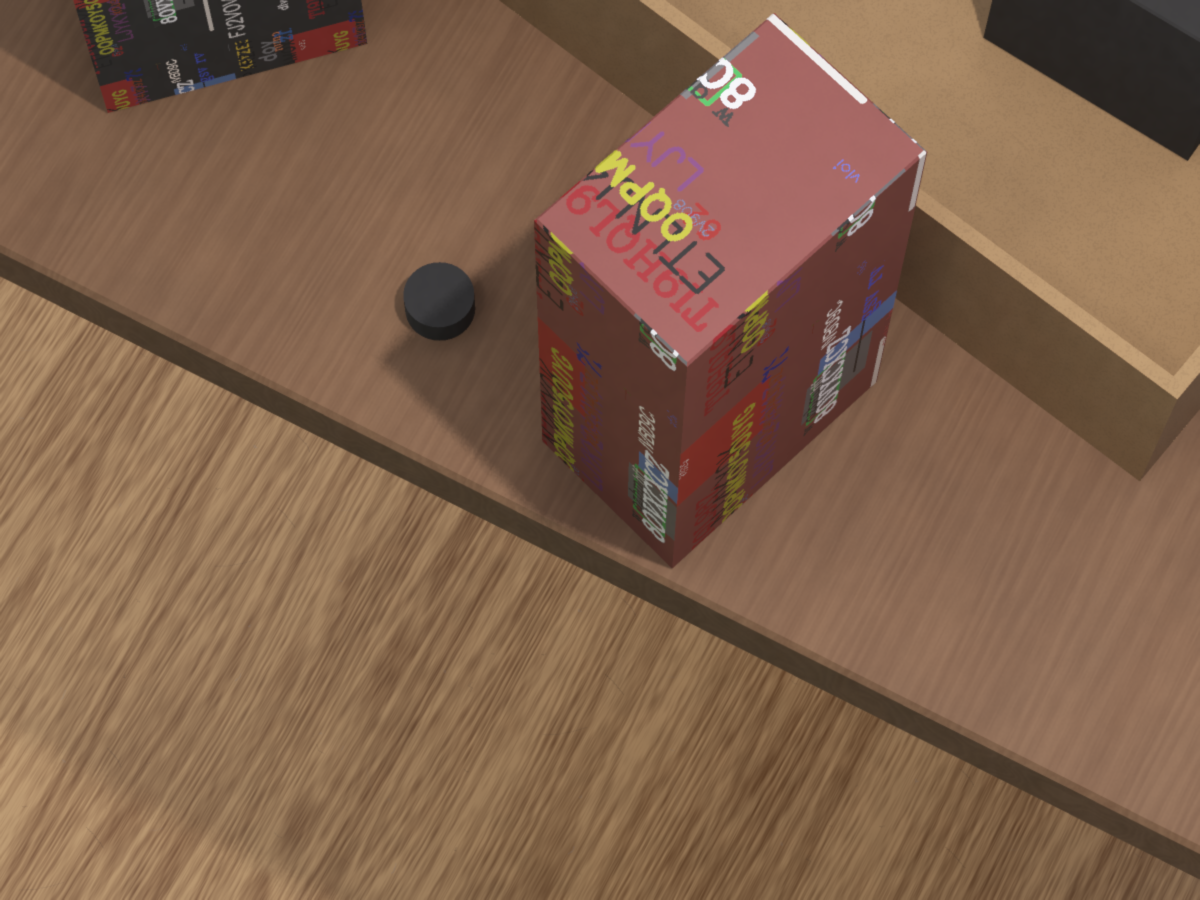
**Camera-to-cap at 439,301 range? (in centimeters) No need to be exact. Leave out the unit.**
110

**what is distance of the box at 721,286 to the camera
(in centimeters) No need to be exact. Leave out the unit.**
92

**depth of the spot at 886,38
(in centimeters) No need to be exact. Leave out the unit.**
115

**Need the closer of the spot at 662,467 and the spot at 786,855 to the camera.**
spot at 662,467

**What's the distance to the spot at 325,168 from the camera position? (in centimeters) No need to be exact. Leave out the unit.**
114

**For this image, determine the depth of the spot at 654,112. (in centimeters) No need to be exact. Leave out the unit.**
114

